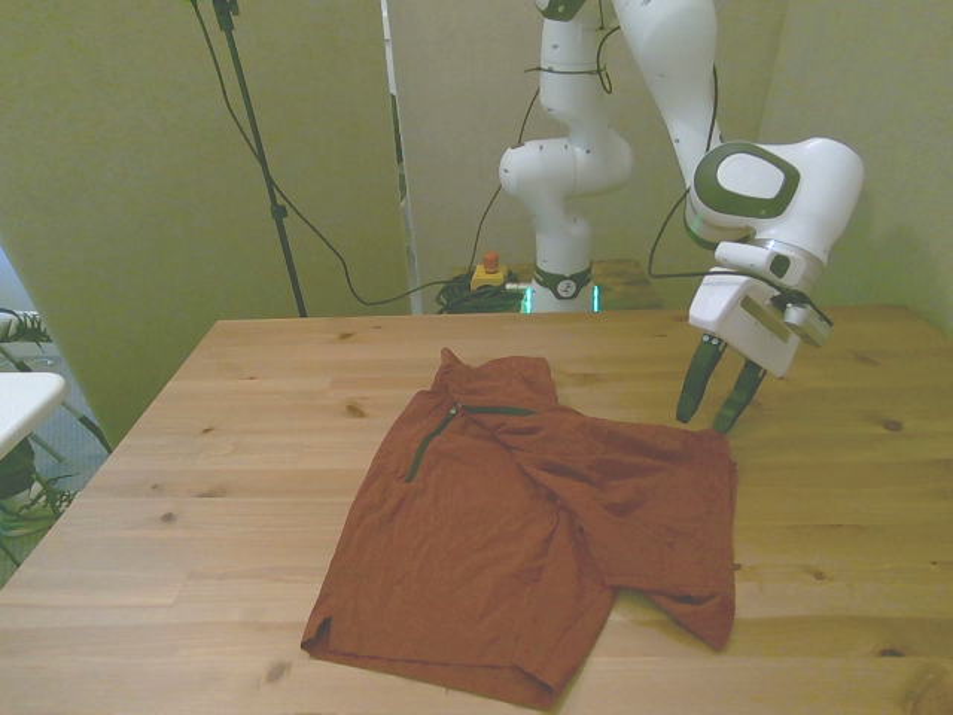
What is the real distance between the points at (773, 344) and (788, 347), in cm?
3.7
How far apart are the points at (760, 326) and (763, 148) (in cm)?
19.7
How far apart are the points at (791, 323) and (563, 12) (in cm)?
52.4
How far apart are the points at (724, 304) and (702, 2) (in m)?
0.366
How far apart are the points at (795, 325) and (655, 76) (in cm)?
35.7
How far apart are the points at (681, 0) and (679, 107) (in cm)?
13.0
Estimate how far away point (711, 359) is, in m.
0.637
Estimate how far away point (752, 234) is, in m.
0.673
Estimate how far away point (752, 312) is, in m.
0.637
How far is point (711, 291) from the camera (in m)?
0.617
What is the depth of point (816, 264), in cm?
63.2
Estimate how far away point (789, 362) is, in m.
0.718
